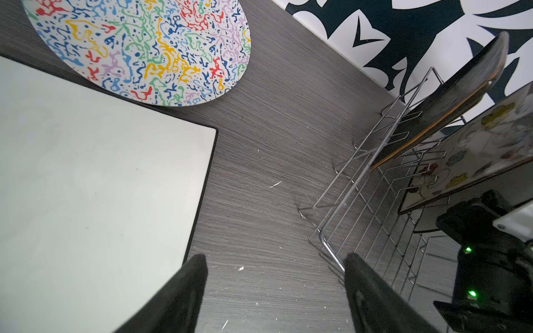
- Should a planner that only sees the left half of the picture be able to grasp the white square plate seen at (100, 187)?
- Yes
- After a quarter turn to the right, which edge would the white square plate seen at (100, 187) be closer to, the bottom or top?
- Top
